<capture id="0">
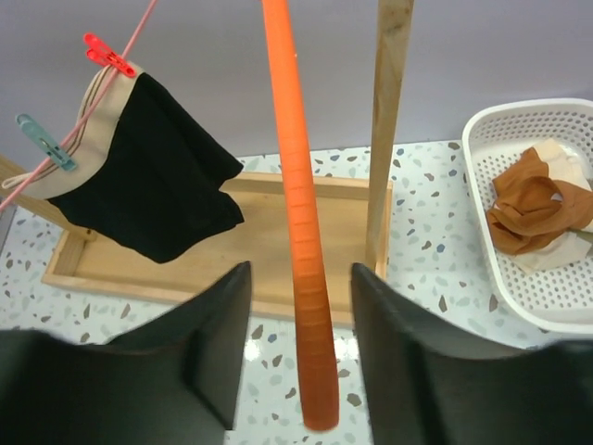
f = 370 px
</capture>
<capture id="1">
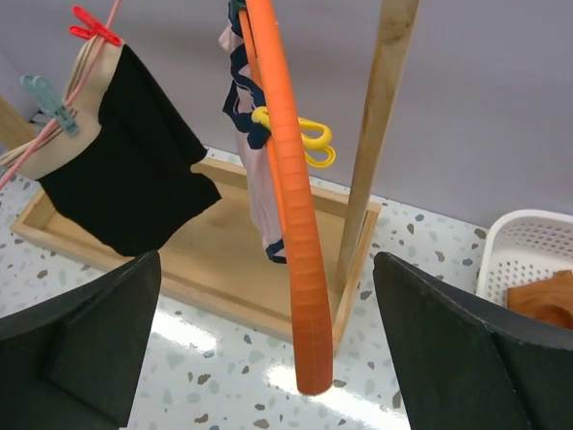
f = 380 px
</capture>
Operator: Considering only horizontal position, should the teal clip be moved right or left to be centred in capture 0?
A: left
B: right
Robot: B: right
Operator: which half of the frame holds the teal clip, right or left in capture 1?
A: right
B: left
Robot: B: left
